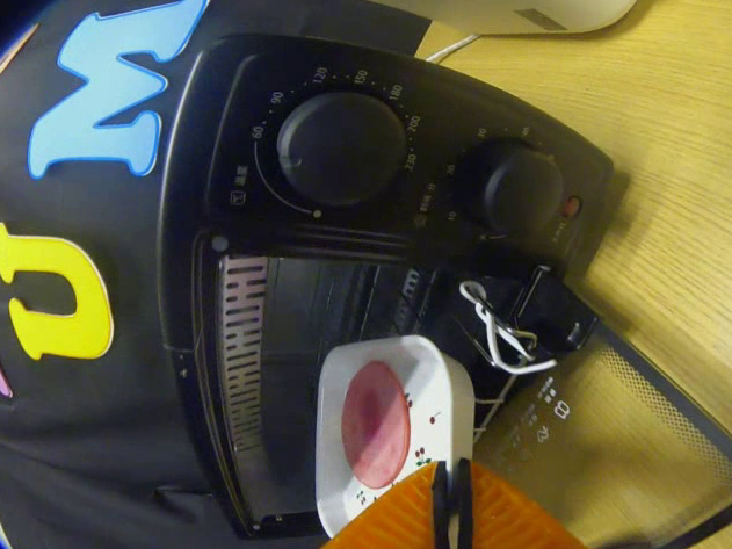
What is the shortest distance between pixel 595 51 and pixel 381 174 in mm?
214

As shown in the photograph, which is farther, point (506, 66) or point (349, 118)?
point (506, 66)

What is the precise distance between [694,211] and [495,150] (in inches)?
3.95

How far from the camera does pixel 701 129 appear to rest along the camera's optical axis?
11.1cm

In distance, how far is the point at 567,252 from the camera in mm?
156

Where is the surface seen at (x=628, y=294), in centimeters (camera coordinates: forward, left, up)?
(14.5, -12.2, -0.8)

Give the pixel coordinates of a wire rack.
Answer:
(500,333)

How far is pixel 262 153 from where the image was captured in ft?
0.346

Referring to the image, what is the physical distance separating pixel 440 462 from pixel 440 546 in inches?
2.02

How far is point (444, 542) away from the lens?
0.075 m

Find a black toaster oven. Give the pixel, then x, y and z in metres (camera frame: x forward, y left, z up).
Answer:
[361, 235], at (0.125, 0.002, 0.015)

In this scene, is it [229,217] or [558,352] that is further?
[558,352]

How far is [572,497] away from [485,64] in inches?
16.13

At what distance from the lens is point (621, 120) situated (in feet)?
0.520

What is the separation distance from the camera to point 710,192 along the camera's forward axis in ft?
0.355

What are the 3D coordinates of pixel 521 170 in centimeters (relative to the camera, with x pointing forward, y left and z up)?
(11.3, -4.9, 4.1)

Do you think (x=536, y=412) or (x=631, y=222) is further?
(x=536, y=412)

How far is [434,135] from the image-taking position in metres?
0.115

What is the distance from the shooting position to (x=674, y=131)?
12.6cm
